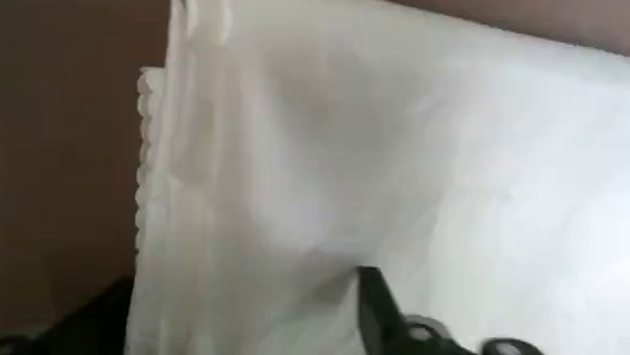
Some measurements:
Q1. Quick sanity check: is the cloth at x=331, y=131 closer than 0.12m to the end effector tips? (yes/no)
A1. Yes

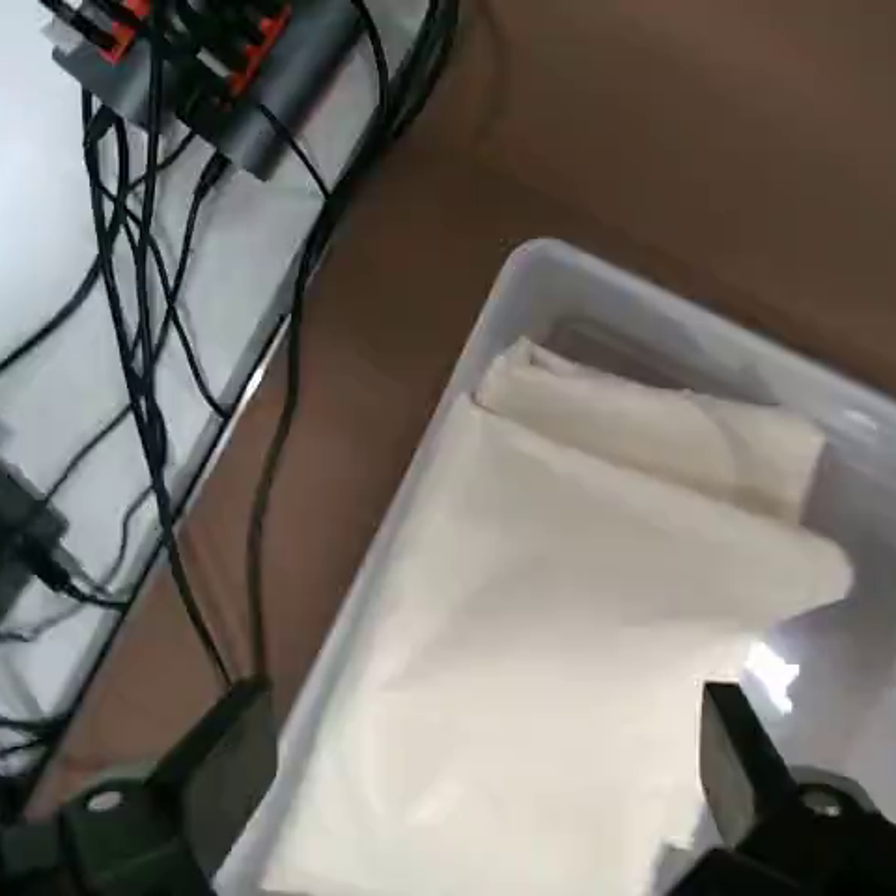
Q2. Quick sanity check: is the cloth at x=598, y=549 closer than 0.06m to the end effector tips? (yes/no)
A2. No

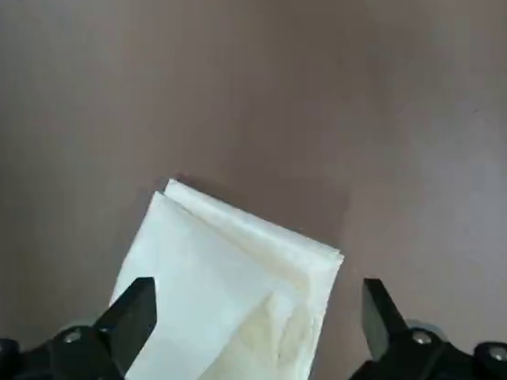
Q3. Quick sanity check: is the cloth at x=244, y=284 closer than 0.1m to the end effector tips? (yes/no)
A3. No

